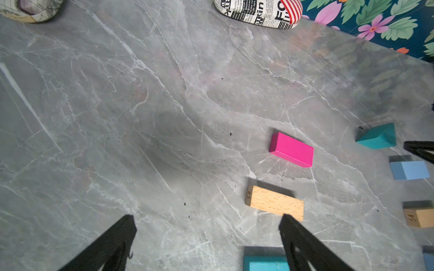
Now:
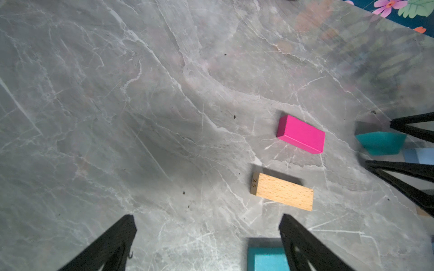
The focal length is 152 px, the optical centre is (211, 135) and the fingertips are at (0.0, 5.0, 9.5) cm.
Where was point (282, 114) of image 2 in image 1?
[274, 131]
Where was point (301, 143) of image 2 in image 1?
[292, 158]
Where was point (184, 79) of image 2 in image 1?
[186, 101]
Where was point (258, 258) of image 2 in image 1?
[252, 265]
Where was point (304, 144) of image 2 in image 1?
[294, 158]
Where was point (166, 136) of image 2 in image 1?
[169, 152]
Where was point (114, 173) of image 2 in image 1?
[123, 186]
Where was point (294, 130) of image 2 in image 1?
[285, 146]
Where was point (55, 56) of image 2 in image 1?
[75, 84]
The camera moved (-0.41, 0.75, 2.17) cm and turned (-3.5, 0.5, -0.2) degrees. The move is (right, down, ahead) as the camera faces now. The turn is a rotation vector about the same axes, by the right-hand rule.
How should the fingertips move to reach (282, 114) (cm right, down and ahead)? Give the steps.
In image 1: (274, 131)
Lens distortion: small
Without the rotation = (274, 131) rotated by (3.5, -0.5, 0.2) degrees = (273, 122)
Parallax in x = 273 - 282 = -9 px, too small to triangulate
Depth by eye ~ 21.3 cm
Right of the camera = (x - centre x) * depth / focal length = (282 - 211) * 21.3 / 152 = 9.9 cm
Down from the camera = (y - centre y) * depth / focal length = (114 - 135) * 21.3 / 152 = -2.9 cm
From the fingertips = (right, down, depth) - fingertips = (9.9, -2.9, 21.3) - (0.0, 5.0, 9.5) = (9.9, -7.9, 11.8) cm
Between the fingers? no
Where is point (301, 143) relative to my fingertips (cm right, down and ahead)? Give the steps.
In image 1: (292, 158)
Lens distortion: small, but non-square pixels can throw off triangulation
Depth by eye ~ 19.5 cm
Right of the camera = (x - centre x) * depth / focal length = (301 - 211) * 19.5 / 152 = 11.5 cm
Down from the camera = (y - centre y) * depth / focal length = (143 - 135) * 19.5 / 152 = 1.0 cm
From the fingertips = (right, down, depth) - fingertips = (11.5, 1.0, 19.5) - (0.0, 5.0, 9.5) = (11.5, -4.0, 10.0) cm
Between the fingers? no
